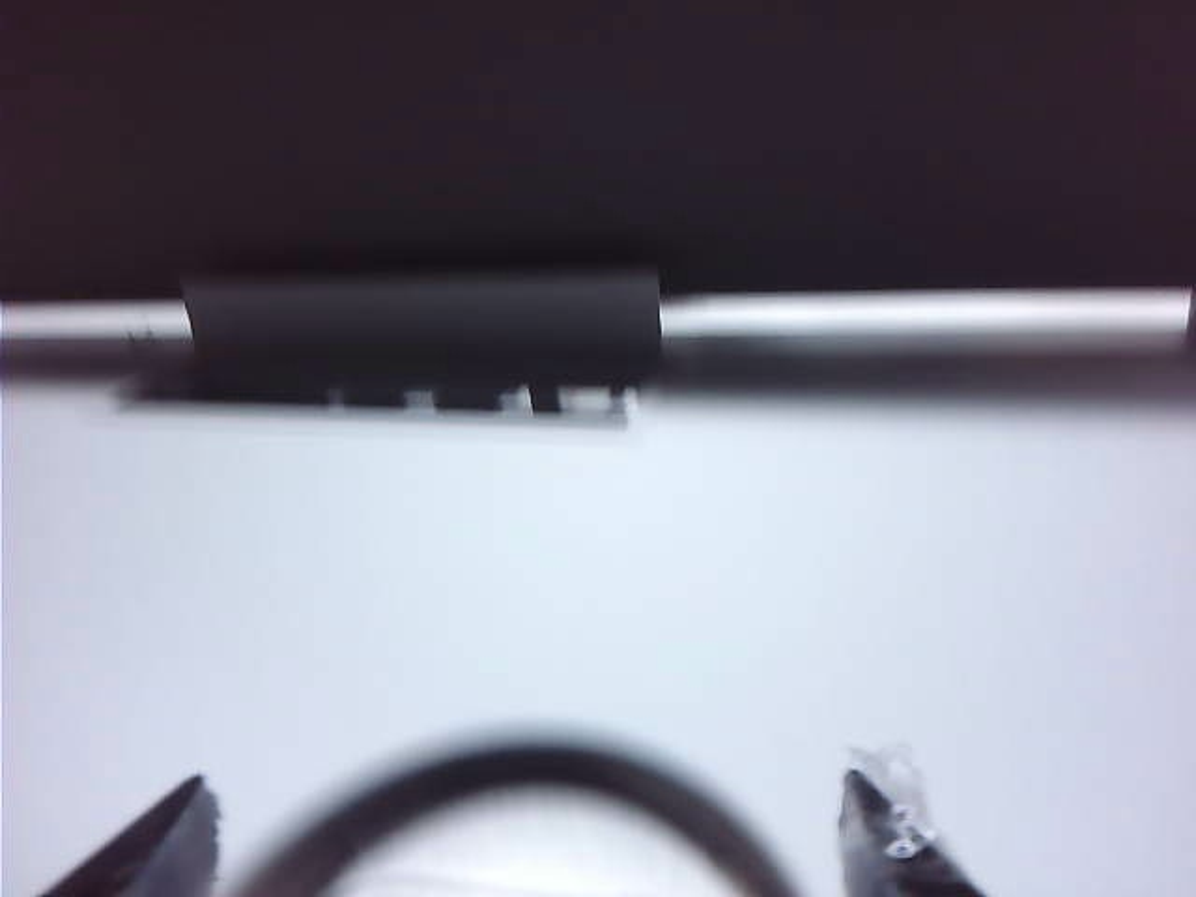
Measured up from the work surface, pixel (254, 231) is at 0.087 m.
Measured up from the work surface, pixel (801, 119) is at 0.134 m.
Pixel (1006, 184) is 0.091 m above the work surface.
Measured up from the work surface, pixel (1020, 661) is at 0.000 m.
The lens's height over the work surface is 0.211 m.
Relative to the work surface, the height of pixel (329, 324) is 0.027 m.
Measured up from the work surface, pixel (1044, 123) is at 0.121 m.
